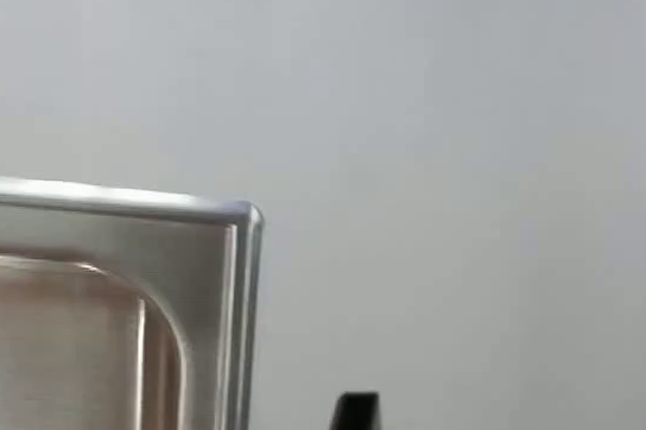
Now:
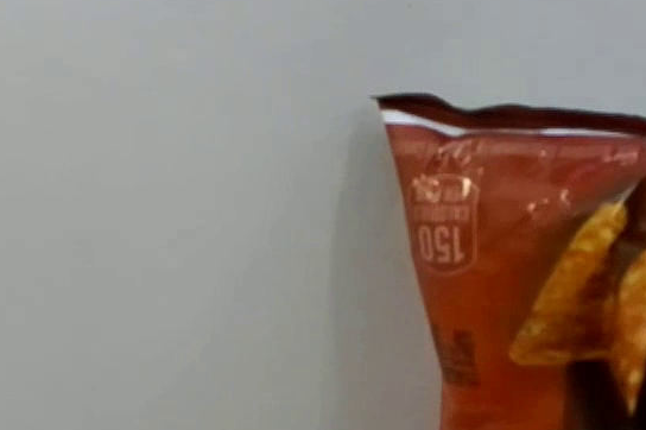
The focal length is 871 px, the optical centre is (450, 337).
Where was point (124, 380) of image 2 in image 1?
out of view
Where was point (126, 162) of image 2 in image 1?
out of view
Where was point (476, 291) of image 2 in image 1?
out of view
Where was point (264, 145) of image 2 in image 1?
out of view
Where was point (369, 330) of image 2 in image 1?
out of view
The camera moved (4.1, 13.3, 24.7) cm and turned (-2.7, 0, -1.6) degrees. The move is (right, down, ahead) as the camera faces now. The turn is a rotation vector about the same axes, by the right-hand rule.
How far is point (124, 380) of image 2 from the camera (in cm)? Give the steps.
Same point in image 1: out of view, so can't triangulate
Depth by eye: about 20.0 cm
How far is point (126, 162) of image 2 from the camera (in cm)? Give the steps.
Same point in image 1: out of view, so can't triangulate
Depth by eye: about 18.8 cm
